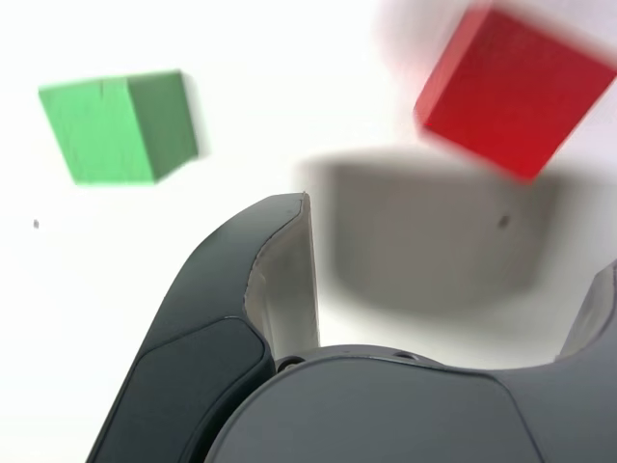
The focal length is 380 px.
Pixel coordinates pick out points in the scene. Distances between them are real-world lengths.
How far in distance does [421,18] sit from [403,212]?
0.08m

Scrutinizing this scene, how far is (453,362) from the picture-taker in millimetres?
215

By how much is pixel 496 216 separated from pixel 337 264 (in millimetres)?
79

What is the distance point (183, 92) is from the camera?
0.17 m

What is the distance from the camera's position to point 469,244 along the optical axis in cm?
17.8

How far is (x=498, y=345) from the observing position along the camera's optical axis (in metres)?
0.20

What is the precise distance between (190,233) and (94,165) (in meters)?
0.07

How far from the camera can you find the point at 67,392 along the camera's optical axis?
318 millimetres

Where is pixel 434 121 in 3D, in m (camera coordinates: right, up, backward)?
(0.040, 0.034, -0.115)

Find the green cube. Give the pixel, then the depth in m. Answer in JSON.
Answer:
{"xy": [118, 126], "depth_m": 0.142}

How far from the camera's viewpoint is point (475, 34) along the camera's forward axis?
10.3 cm

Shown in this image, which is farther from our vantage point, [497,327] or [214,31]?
[497,327]

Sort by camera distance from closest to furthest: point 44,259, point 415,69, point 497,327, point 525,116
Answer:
point 525,116 → point 415,69 → point 497,327 → point 44,259

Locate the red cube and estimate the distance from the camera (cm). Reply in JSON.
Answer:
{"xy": [517, 91], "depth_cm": 10.7}

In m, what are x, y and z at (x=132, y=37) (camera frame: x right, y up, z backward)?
(-0.076, 0.085, -0.163)

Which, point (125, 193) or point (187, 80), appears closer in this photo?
point (187, 80)

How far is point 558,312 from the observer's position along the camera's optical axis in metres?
0.19

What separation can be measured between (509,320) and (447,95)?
5.34 inches

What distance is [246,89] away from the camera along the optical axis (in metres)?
0.16
